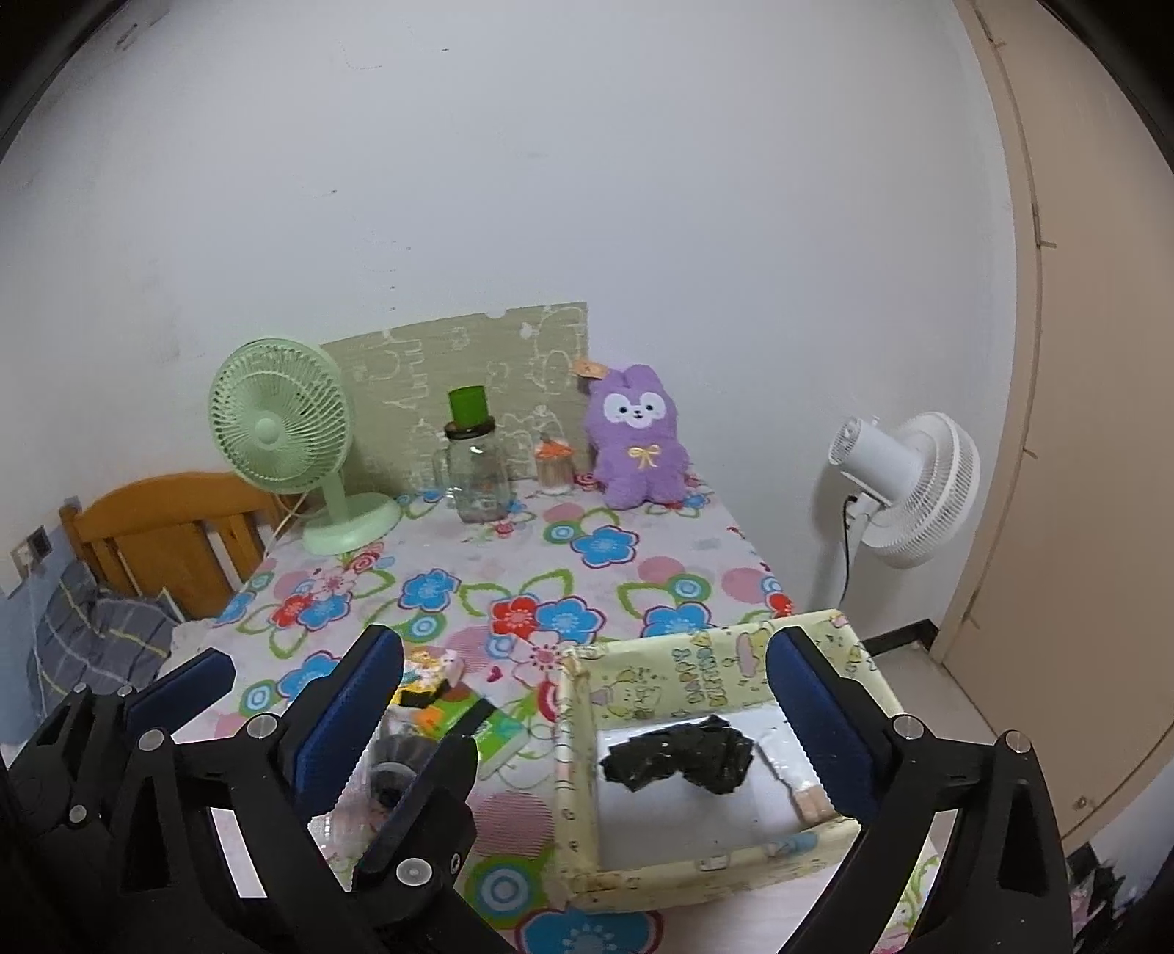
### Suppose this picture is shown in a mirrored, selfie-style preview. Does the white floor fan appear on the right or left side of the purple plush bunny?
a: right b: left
b: left

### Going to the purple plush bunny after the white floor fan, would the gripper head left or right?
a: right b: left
b: left

